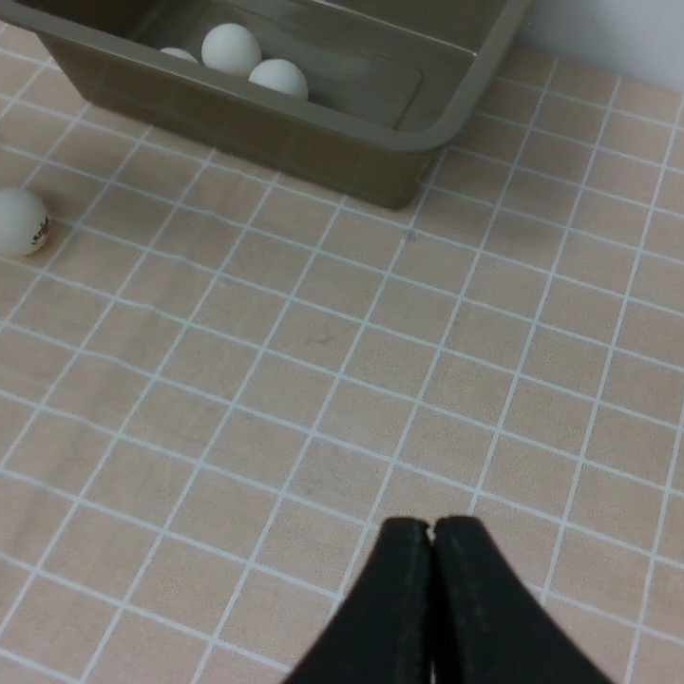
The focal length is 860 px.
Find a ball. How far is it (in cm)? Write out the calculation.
Position in the image: (11, 220)
Edges: (13, 188), (13, 257)
Apparent size = 257 − 188 = 69 px
Actual size ≈ 4.0 cm
Distance from the camera = focal length × actual size ÷ apparent size = 860 × 4.0 ÷ 69 = 49.9 cm
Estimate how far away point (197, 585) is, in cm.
42.8
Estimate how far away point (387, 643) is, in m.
0.083
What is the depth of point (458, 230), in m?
0.558
